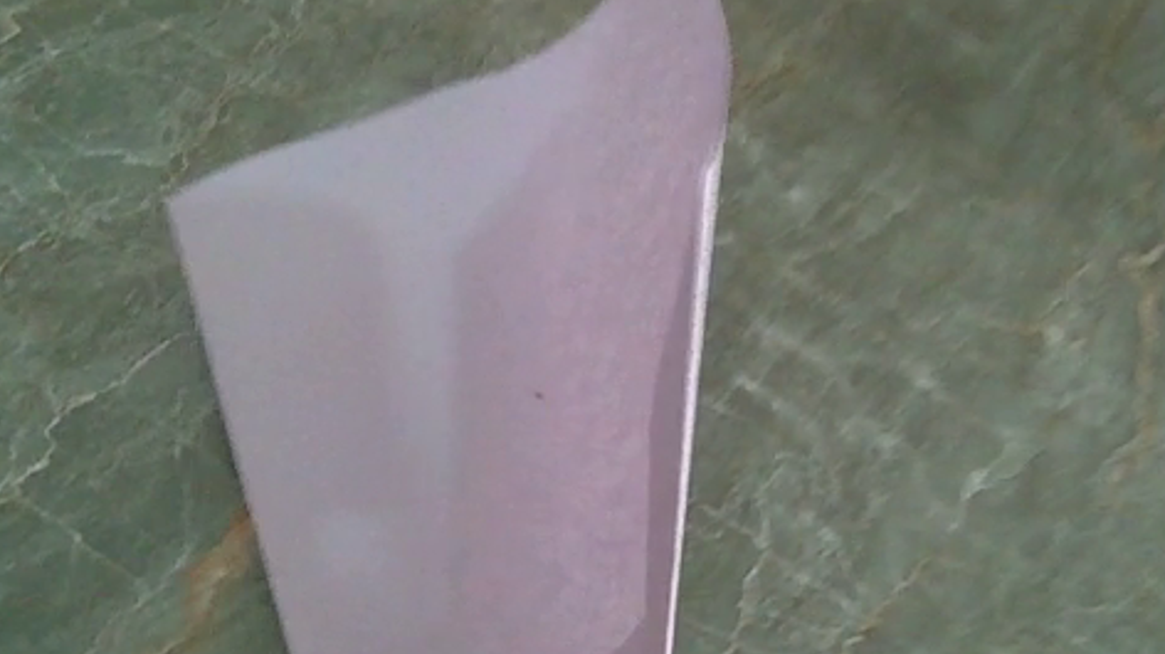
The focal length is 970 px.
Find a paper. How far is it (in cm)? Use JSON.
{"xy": [452, 285], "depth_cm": 16.4}
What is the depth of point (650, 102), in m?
0.199
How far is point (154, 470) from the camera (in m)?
0.137
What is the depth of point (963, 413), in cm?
18.1
